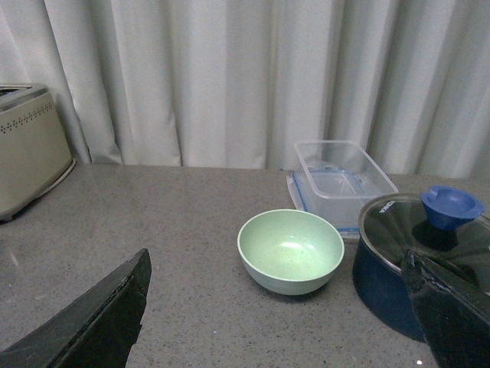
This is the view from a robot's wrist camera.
* **distance from fingertips to the green bowl near (289,248):** 0.360 m
* **required lateral move for the blue bowl near (449,207):** right
* **fingertips to the blue bowl near (449,207) along approach axis:** 0.197 m
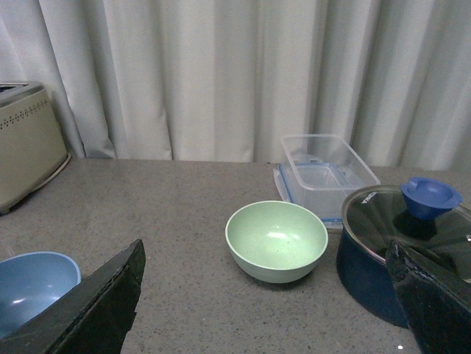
* **distance from fingertips to the green bowl near (277,240):** 0.359 m
* **required lateral move for the blue bowl near (34,278):** left
* **fingertips to the blue bowl near (34,278) along approach axis:** 0.179 m
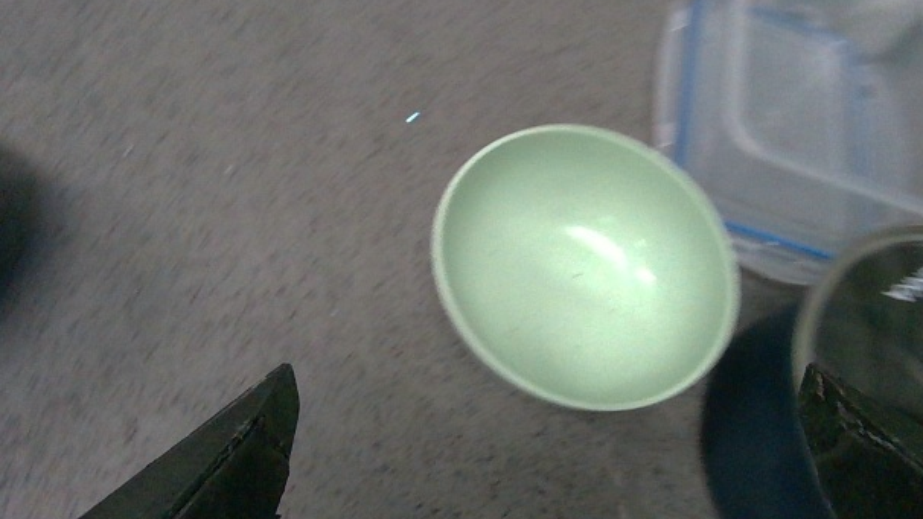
* **distance from fingertips to the green bowl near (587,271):** 0.225 m
